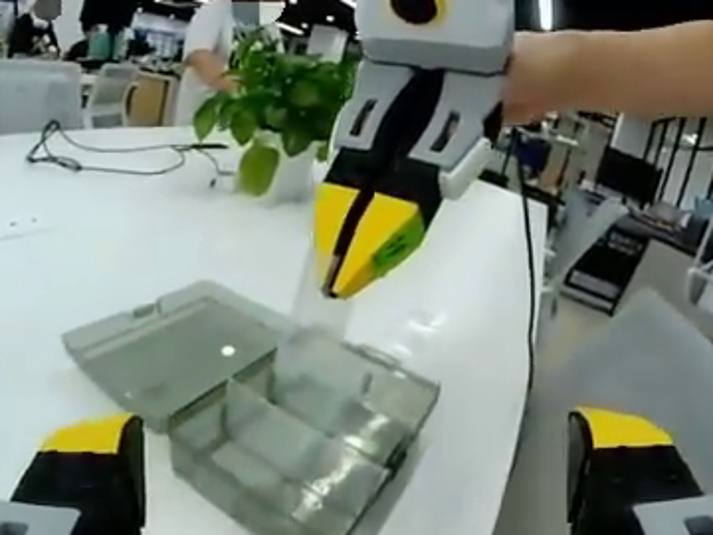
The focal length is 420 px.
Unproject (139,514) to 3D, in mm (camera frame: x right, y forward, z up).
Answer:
(-51, 77, -60)

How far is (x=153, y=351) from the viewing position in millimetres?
280

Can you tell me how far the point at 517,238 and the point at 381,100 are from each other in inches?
35.03

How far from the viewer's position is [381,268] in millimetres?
174

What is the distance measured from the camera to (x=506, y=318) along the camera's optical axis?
0.552 meters

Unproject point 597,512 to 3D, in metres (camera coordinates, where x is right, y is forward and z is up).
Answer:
(0.049, 0.065, -0.052)

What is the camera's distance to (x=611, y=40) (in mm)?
224

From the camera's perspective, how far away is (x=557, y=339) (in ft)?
7.067

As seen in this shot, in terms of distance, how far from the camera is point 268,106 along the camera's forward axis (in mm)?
664

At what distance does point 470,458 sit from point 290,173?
0.592 metres

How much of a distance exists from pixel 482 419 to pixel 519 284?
40.3 centimetres

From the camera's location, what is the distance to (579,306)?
271.0 cm

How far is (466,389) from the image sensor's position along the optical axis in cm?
38.2

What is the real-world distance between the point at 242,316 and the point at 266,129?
1.408 feet

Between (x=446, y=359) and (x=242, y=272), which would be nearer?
(x=446, y=359)

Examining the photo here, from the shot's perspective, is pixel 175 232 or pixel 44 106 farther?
pixel 44 106

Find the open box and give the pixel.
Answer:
[260, 486]

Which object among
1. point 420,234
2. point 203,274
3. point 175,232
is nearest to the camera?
point 420,234
